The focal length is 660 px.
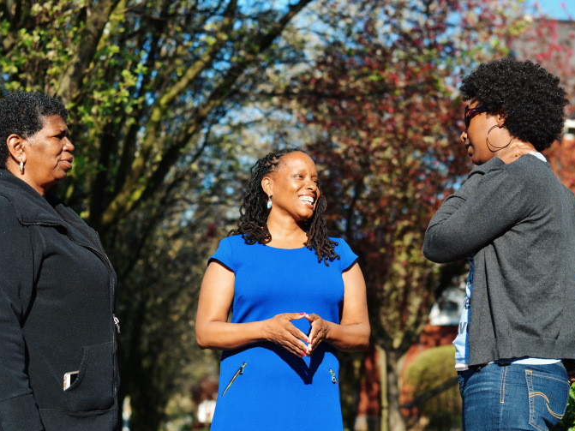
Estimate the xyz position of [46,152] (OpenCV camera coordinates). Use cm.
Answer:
(-108, -28, 297)

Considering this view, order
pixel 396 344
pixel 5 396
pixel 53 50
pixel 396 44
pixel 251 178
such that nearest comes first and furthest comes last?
pixel 5 396
pixel 251 178
pixel 53 50
pixel 396 44
pixel 396 344

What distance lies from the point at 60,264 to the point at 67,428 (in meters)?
0.66

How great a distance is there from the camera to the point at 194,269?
66.0 ft

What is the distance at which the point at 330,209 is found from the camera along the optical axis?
11.0m

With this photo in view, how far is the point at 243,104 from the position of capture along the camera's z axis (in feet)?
39.6

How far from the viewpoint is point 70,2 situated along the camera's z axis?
714 centimetres

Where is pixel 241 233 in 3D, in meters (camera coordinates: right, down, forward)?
(-0.25, 0.10, 3.65)

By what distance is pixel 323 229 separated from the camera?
12.0 ft

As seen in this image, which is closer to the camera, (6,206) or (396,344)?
(6,206)

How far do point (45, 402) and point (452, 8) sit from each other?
1082cm

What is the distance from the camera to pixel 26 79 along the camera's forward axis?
7.13 metres

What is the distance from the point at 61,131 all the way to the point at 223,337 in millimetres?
1222

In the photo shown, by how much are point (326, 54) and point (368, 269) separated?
367 cm

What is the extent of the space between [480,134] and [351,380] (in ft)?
48.8

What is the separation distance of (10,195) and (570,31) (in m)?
18.0

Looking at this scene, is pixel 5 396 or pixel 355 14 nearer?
pixel 5 396

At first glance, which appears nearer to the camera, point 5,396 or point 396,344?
point 5,396

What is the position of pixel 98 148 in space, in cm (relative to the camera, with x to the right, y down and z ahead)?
(-292, -103, 1021)

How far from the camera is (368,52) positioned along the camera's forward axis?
34.2 ft

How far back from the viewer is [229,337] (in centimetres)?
316

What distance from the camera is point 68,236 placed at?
9.44 feet

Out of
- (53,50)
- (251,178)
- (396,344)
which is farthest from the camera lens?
(396,344)
